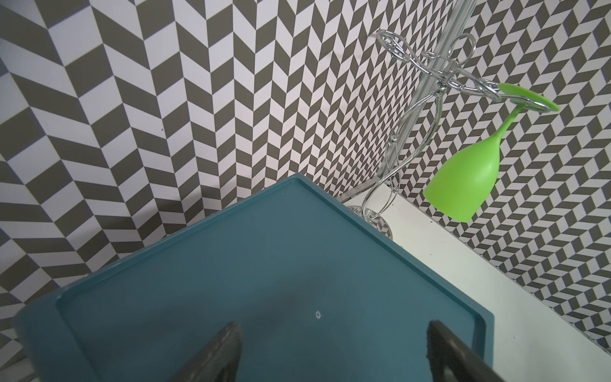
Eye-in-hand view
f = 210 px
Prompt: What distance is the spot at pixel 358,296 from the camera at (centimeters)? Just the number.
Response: 14.9

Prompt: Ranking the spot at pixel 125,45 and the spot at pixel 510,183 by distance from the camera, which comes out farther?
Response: spot at pixel 510,183

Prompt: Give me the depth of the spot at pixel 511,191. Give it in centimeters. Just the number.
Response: 56.3

